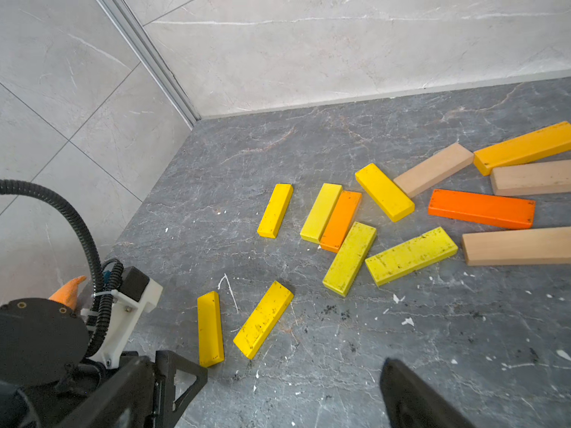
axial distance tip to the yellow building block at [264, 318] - 17 cm
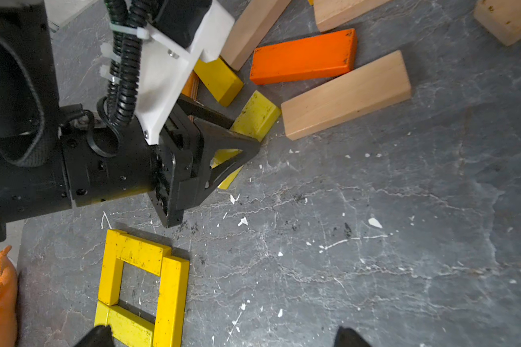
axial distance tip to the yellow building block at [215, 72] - 24 cm
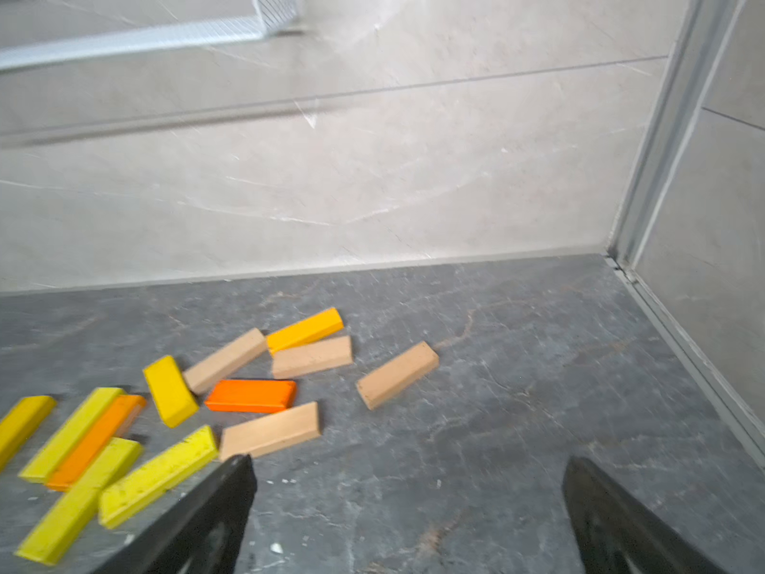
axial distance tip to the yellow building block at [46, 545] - 8 cm
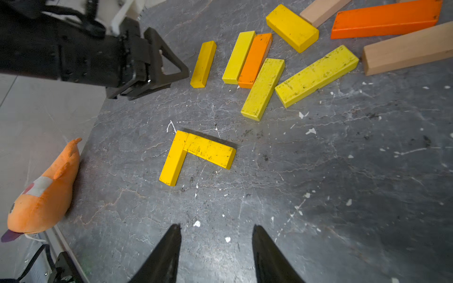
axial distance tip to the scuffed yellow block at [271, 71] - 20 cm
